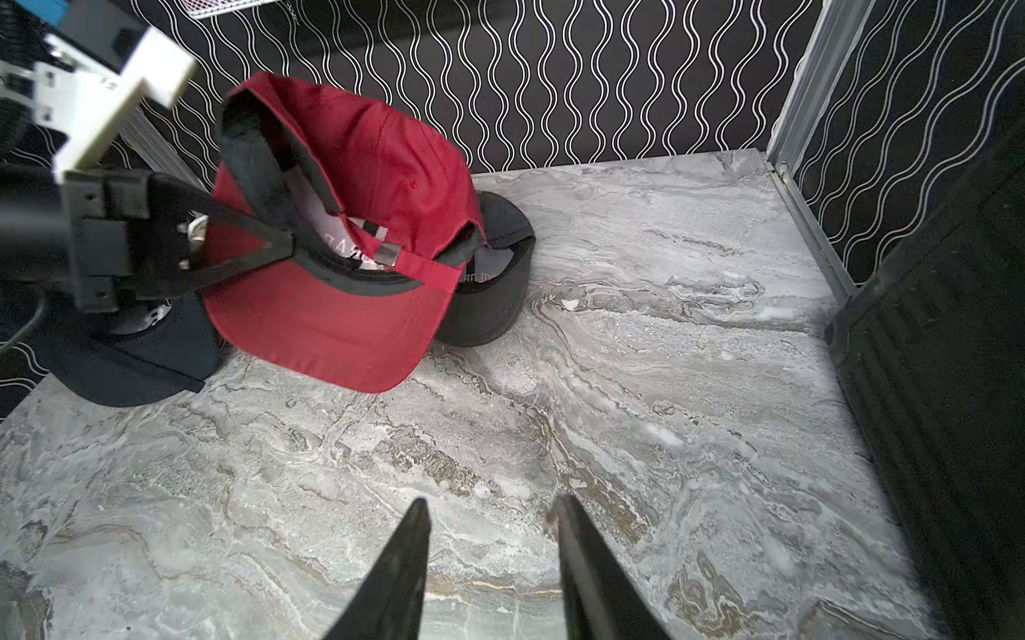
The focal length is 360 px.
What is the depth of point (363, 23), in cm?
56.4
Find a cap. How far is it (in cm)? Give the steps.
Position in the image: (339, 169)
Edges: (294, 370), (375, 100)
Span in pixels = √((375 − 294)² + (370 − 100)²) = 282 px
Real span ≈ 22.3 cm
Distance from the camera = focal length × real span / span in pixels = 360 × 22.3 / 282 = 28.5 cm
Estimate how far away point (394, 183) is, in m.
0.318
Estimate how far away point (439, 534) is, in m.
0.335
